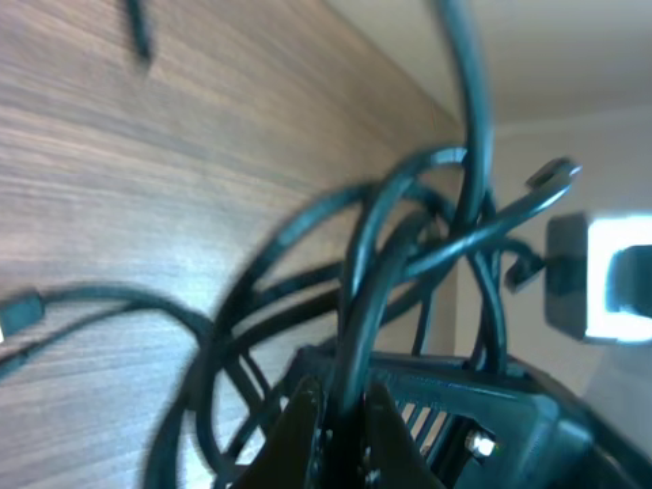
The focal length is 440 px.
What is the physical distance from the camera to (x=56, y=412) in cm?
29.2

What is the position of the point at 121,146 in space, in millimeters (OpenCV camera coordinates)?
(-150, -72, 328)

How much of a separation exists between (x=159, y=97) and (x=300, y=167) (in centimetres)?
18.2

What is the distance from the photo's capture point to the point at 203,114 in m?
0.39

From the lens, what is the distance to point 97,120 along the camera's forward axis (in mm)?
313

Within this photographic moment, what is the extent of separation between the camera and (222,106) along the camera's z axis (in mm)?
404

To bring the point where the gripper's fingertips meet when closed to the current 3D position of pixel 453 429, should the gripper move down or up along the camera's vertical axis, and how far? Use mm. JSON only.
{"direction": "down", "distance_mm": 24}

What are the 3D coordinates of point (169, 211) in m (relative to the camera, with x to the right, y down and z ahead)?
(-0.127, -0.027, 0.361)

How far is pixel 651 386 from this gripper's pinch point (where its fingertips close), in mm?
91

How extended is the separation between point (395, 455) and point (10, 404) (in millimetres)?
298

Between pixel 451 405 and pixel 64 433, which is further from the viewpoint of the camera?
pixel 64 433

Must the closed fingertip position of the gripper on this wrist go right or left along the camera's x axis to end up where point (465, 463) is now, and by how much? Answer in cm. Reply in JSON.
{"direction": "right", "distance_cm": 3.9}

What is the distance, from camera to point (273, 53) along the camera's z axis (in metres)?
0.46

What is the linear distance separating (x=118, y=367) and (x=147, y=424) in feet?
0.18

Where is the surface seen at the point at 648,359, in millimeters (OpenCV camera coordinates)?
(93, 33, 121)

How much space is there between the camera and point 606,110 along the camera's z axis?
2.584 feet

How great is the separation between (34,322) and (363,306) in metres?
0.27

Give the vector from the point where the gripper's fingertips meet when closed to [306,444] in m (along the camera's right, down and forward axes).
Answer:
(-0.006, -0.004, -0.030)

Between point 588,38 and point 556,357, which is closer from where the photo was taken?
point 588,38

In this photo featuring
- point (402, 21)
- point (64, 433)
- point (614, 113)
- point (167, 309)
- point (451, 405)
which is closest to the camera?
point (451, 405)

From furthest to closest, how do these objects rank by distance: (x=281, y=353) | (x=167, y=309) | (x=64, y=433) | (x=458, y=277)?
1. (x=458, y=277)
2. (x=281, y=353)
3. (x=167, y=309)
4. (x=64, y=433)

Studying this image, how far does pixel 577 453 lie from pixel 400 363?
5.6cm

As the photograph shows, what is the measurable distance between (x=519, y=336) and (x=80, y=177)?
803 mm

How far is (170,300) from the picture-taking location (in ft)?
1.19

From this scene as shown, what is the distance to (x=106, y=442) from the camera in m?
0.32

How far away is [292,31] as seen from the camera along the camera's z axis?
1.583 ft
